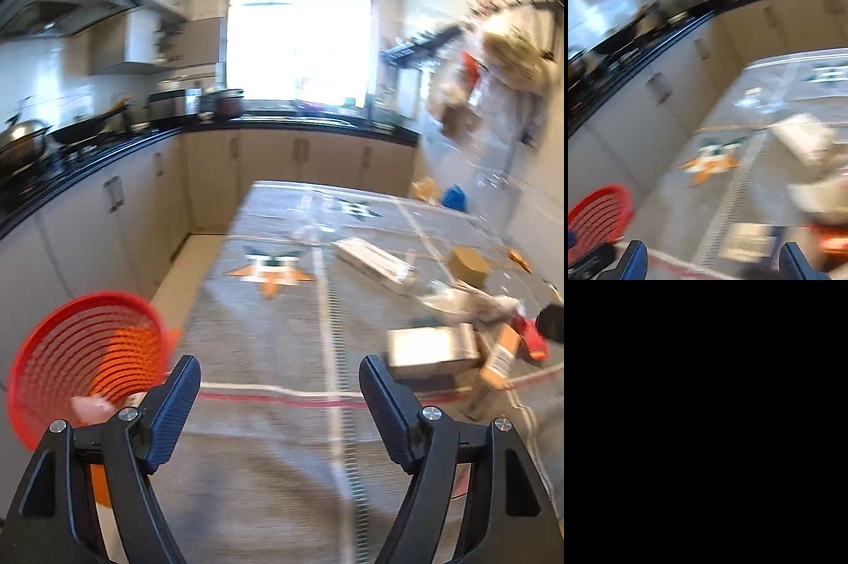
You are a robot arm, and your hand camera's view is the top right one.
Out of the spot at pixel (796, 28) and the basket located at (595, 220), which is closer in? Between the spot at pixel (796, 28) and the basket located at (595, 220), the one closer to the camera is the basket located at (595, 220).
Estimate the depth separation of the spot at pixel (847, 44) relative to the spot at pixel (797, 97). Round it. The spot at pixel (847, 44) is more remote from the camera than the spot at pixel (797, 97) by 36 inches.
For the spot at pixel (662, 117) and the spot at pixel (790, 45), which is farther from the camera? Of the two, the spot at pixel (662, 117) and the spot at pixel (790, 45), the farther is the spot at pixel (790, 45).
